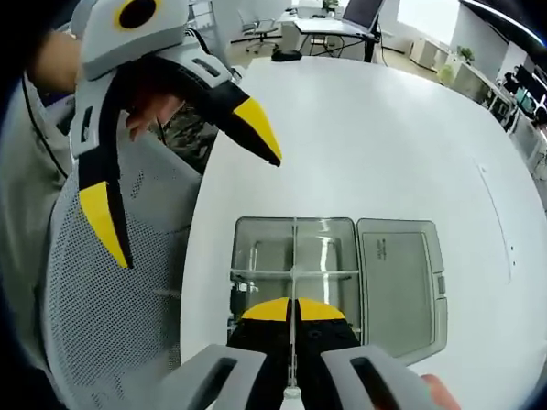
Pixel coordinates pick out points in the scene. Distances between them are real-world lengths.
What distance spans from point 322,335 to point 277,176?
22.5 centimetres

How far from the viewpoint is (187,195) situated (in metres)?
0.27

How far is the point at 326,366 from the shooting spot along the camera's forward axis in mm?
45

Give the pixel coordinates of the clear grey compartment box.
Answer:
(294, 263)

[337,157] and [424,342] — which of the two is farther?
[337,157]

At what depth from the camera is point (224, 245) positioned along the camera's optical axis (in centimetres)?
22.7

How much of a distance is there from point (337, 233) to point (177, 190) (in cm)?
22.2

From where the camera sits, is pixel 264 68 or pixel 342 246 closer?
pixel 342 246

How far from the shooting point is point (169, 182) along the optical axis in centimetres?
24.2

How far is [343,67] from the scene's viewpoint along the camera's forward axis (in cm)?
46.5

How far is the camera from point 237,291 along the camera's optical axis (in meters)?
0.16

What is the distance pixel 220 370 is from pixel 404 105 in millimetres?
552

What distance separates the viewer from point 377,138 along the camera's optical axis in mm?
295

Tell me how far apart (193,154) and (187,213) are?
0.68 m

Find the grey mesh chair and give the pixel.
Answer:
(115, 327)

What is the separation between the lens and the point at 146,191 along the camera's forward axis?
216 millimetres

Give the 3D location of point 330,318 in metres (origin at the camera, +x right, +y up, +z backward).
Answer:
(0.026, -0.053, -0.076)

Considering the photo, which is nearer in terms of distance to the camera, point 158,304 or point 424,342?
point 424,342

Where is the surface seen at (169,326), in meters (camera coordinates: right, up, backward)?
(-0.150, -0.168, -0.203)
